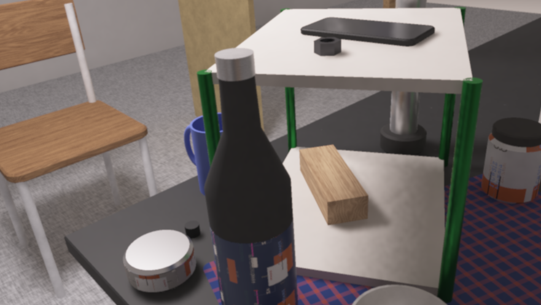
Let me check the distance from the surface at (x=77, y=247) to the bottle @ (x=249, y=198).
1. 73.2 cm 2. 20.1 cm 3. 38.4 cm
3

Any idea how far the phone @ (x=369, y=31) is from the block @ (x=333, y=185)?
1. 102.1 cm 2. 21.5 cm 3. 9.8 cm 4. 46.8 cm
2

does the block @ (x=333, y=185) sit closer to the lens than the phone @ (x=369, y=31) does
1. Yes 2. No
2

